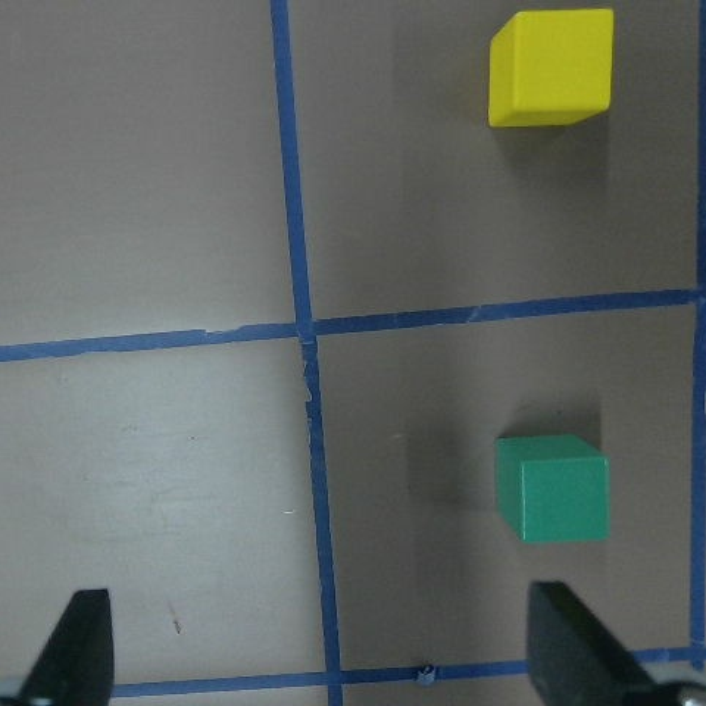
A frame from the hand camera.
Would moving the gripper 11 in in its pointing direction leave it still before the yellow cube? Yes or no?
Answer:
no
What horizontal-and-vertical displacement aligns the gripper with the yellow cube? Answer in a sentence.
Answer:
The horizontal and vertical correction to target the yellow cube is 5.3 in right and 7.4 in up.
